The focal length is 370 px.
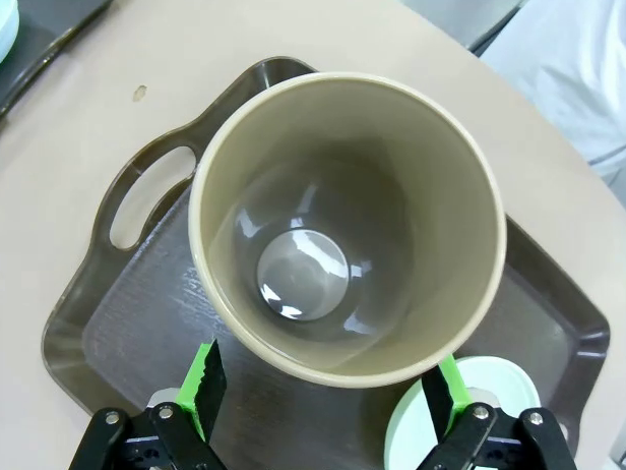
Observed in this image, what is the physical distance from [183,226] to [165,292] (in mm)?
47

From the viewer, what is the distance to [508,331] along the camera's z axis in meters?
0.260

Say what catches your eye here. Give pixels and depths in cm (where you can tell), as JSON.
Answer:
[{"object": "pale green bowl", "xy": [499, 400]}, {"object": "upright brown cup", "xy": [345, 188], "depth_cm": 15.1}, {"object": "tray", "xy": [109, 333], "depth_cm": 22.5}]

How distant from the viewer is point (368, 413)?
236 millimetres

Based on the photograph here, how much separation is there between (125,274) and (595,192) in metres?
0.437

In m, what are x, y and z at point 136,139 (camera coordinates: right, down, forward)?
(-0.136, -0.074, 0.257)

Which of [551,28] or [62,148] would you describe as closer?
[62,148]

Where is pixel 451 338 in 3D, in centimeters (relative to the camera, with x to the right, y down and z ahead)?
(3.7, 2.7, 9.1)

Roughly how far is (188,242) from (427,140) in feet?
0.599

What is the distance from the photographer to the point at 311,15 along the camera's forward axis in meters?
0.299

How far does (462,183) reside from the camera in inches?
4.32

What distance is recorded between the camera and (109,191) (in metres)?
0.210

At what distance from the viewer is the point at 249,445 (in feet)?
0.729

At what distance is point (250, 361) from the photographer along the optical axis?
9.22 inches

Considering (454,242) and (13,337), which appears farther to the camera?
(13,337)

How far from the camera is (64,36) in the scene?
25.4cm

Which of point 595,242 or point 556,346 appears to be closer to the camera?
point 556,346

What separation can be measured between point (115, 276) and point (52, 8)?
312 millimetres
